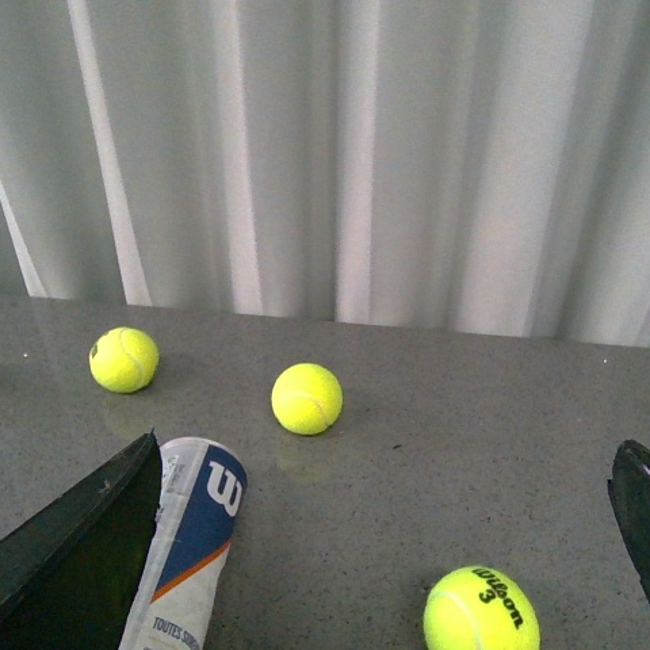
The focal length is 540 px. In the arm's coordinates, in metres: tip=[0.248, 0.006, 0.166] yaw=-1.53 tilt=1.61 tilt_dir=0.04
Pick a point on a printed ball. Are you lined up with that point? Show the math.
Printed ball: at (484, 610)
Going straight down, the gripper lands: below the image
Gap right in the image ≈ 0.074 m
Gap up in the image ≈ 0.119 m
Image right, in the arm's axes = (cos(yaw), sin(yaw)) = (cos(-1.53), sin(-1.53)) = (0.041, -0.999)
Image up, in the arm's axes = (-sin(yaw), cos(yaw)) = (0.999, 0.041)
Move = gap right × image right + gap up × image up = 0.074 × (0.041, -0.999) + 0.119 × (0.999, 0.041) = (0.122, -0.069) m
New position = tip + move = (0.248, 0.006) + (0.122, -0.069) = (0.370, -0.063) m
Length of the move = √(0.122² + (-0.069)²) = 0.140 m
Lined up (within 0.02 m)? 0.140 ≥ 0.02, so no
